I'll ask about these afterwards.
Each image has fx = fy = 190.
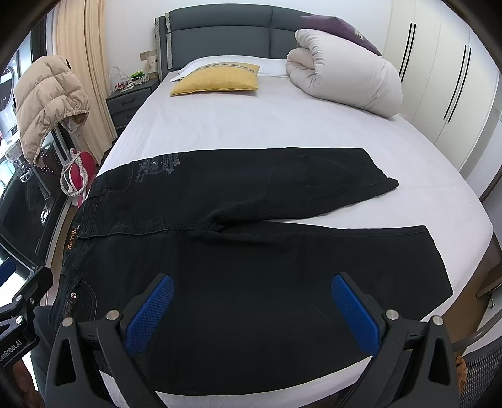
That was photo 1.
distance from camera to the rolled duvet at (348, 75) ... 0.668 m.
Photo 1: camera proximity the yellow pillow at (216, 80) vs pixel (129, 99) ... The yellow pillow at (216, 80).
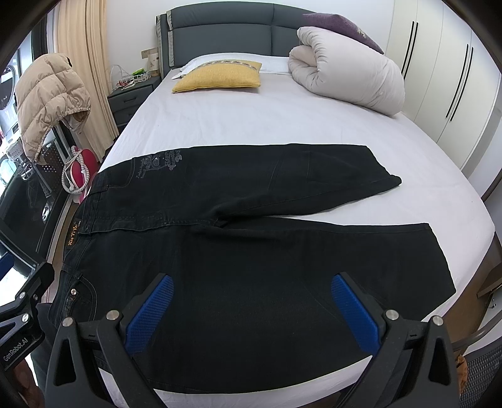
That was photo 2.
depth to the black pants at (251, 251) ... 0.256 m.
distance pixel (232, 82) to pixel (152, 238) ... 0.775 m.
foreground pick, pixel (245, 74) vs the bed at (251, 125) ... The bed at (251, 125).
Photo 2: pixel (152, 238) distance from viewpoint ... 0.252 m.
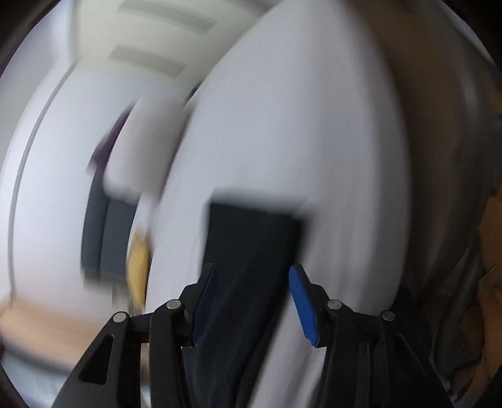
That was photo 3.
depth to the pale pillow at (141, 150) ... 0.884 m.
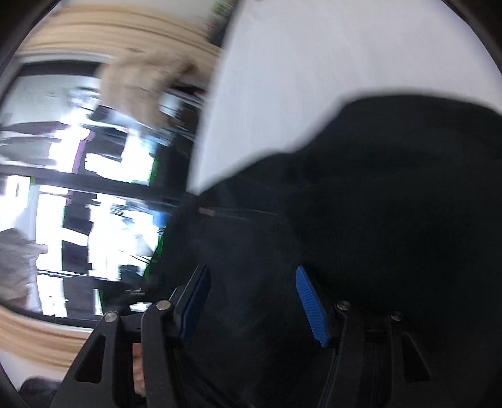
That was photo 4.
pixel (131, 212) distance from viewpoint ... 2.246 m.
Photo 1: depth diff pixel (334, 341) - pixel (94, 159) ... -1.003 m.
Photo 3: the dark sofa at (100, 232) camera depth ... 1.618 m.
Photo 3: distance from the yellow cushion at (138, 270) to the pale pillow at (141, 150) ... 0.711 m.
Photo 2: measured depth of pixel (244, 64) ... 0.745 m.
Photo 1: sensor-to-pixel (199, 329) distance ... 0.185 m.
